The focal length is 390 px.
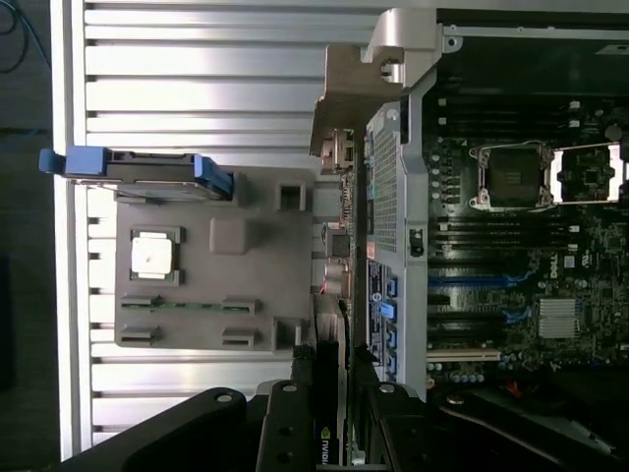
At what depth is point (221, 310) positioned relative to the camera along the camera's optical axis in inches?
16.33

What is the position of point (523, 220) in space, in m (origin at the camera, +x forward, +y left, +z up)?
(0.432, -0.236, 0.022)

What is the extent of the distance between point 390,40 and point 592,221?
13.01 inches

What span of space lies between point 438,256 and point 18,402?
4.944ft

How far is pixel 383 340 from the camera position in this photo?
0.43m

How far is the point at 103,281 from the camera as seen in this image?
440 mm

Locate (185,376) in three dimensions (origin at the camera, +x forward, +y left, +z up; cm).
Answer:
(44.6, 14.9, -15.7)

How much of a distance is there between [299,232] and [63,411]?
1.122ft

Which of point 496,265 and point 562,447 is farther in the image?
point 496,265

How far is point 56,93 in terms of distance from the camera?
0.43m

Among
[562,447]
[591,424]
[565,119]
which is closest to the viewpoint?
[562,447]

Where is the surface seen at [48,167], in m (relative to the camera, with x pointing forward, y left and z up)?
(0.268, 0.185, 0.051)

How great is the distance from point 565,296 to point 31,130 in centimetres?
153.0

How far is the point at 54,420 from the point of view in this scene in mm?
1283

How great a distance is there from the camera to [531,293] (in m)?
0.44

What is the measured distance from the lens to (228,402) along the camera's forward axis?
0.10 m

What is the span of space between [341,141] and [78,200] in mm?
407

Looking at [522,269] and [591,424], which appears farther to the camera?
[522,269]

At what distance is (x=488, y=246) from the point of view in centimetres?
43.2

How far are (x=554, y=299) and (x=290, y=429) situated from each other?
1.460 ft

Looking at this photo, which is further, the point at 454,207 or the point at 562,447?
the point at 454,207

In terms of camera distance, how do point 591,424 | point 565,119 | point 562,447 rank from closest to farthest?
point 562,447, point 591,424, point 565,119

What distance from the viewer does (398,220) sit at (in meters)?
0.30
